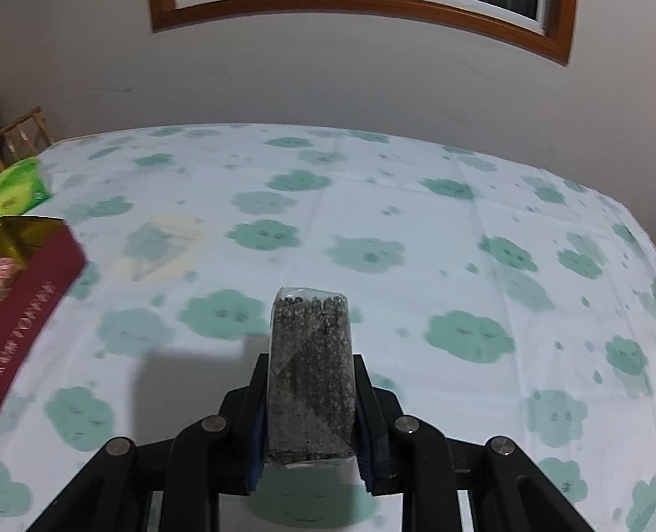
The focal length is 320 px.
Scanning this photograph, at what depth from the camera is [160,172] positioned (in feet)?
1.23

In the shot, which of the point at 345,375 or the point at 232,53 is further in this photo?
the point at 232,53

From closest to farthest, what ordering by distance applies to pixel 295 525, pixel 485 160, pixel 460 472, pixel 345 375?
pixel 460 472
pixel 345 375
pixel 295 525
pixel 485 160

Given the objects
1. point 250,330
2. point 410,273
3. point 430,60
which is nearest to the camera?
point 250,330

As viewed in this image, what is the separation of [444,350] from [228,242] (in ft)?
0.66

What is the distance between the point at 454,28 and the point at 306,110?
611 millimetres

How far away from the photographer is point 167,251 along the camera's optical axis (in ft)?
0.87

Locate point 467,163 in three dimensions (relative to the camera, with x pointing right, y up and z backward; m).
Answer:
(0.208, 0.152, -0.426)

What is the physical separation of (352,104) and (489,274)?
95.6cm

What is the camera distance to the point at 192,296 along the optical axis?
23.1 centimetres

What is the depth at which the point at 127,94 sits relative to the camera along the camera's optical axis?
106.1cm

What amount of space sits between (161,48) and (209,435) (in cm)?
139.3

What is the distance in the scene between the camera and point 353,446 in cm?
8.1

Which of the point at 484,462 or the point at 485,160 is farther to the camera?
the point at 485,160

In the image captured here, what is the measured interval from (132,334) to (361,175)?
0.967ft

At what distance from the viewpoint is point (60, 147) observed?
0.51 metres

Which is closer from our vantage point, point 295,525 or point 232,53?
point 295,525

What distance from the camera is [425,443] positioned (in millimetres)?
68

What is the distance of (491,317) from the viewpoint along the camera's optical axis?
8.97 inches

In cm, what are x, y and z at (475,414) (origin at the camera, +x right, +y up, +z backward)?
(9.5, -9.3, -17.2)

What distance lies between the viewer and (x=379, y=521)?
0.419ft

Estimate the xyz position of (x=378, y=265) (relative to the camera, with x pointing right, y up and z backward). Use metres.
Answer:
(0.041, 0.001, -0.263)

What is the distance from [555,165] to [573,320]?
1.12m
